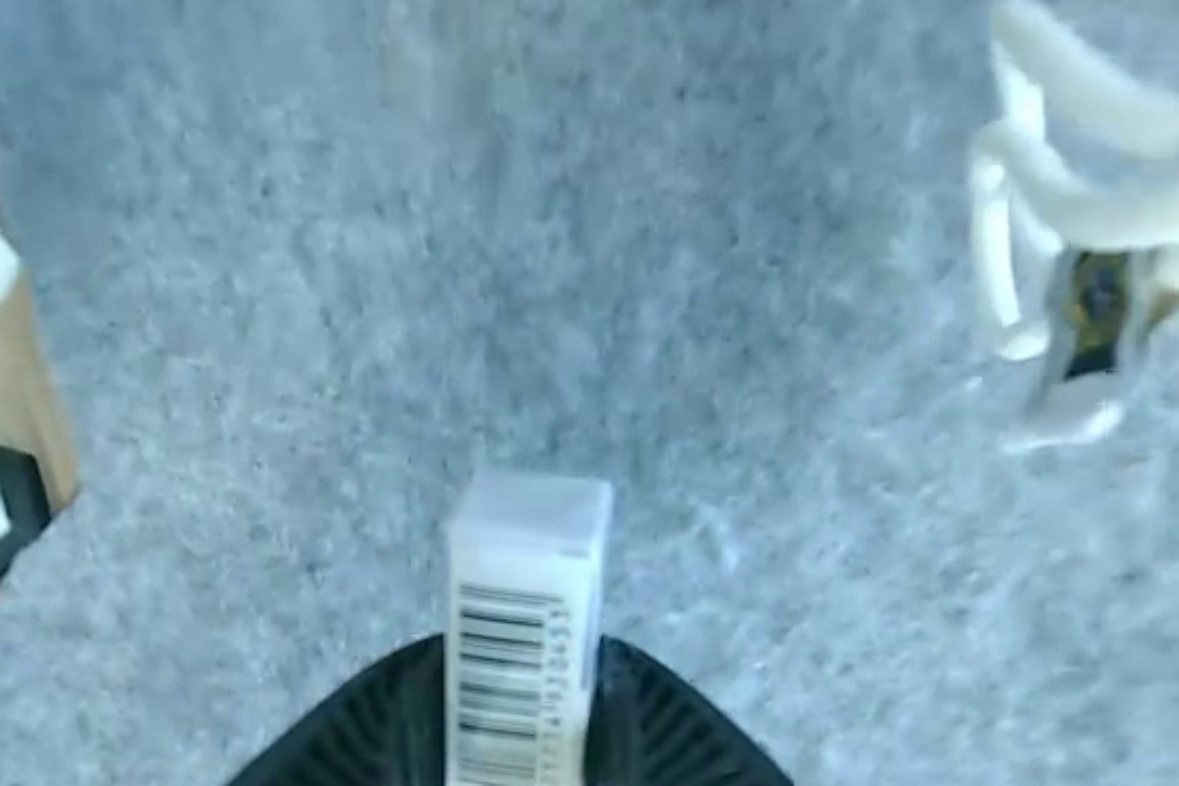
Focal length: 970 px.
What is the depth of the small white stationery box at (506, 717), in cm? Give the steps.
Actual size ≈ 1.7 cm
Endpoints: (445, 712), (588, 725)
Size in the image = sqrt((588 - 445)^2 + (725 - 712)^2) = 144 px
Distance from the camera = focal length * actual size / size in the image = 970 * 1.7 / 144 = 11.5 cm
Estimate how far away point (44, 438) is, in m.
0.16
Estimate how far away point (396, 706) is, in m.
0.11
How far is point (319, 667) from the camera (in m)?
0.17
